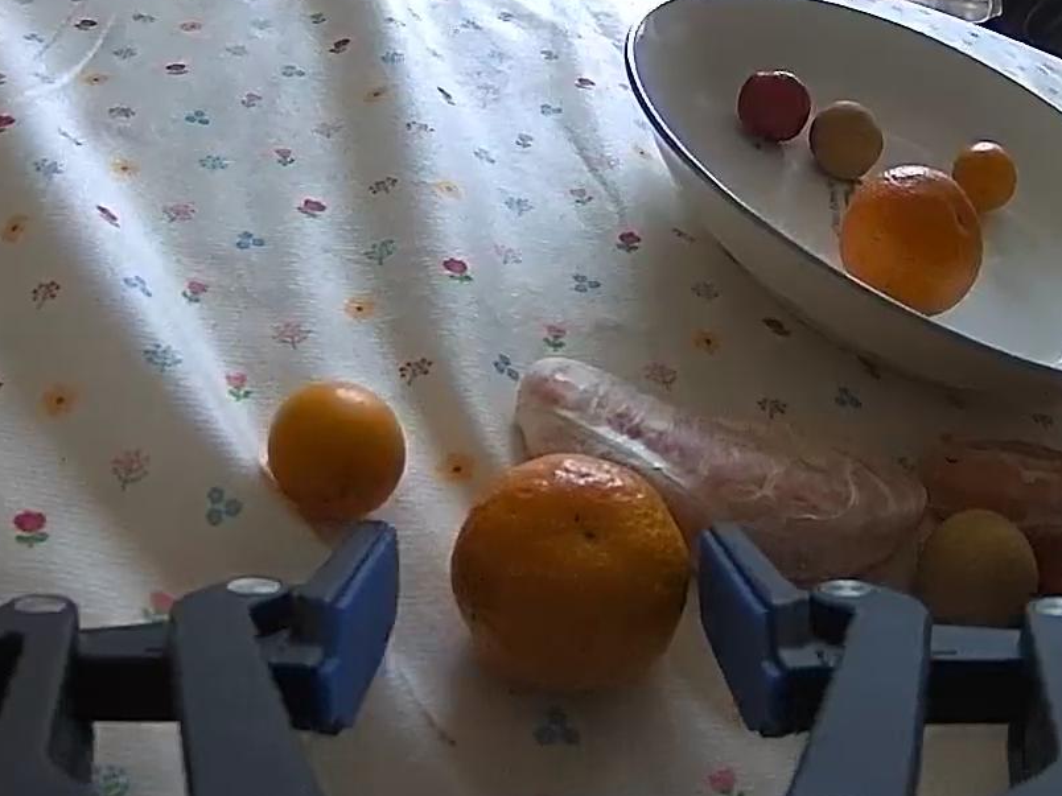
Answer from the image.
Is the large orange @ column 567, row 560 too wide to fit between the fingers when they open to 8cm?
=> No
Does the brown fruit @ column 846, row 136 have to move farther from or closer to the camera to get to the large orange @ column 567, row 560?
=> Closer
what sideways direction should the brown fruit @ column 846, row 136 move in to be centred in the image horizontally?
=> Left
